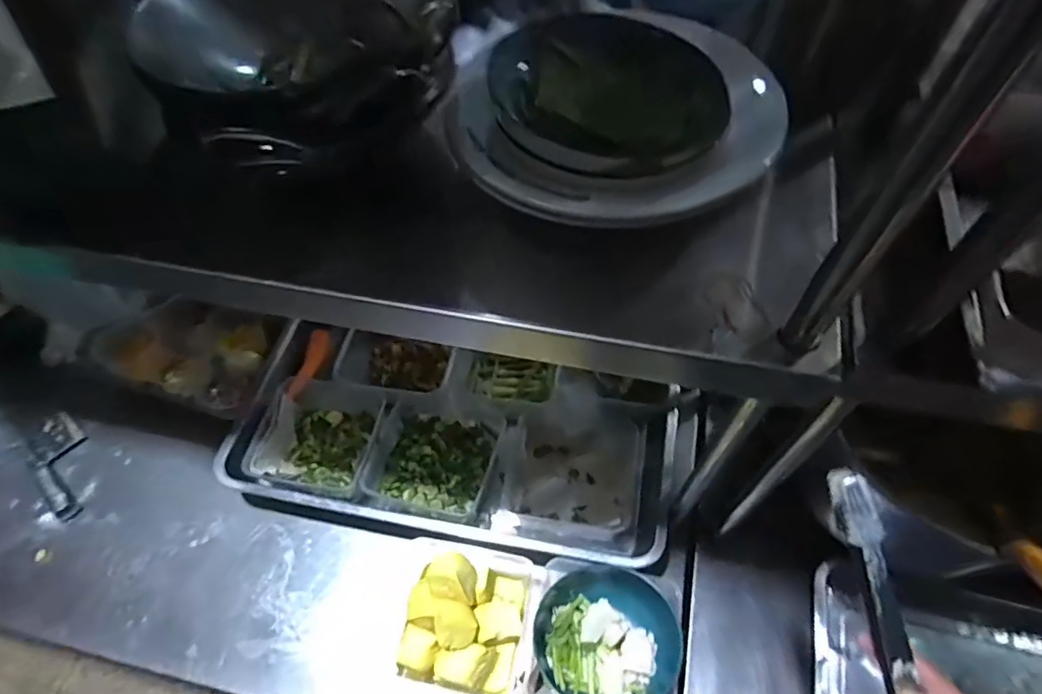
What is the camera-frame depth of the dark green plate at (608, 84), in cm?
39.4
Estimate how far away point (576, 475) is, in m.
0.694
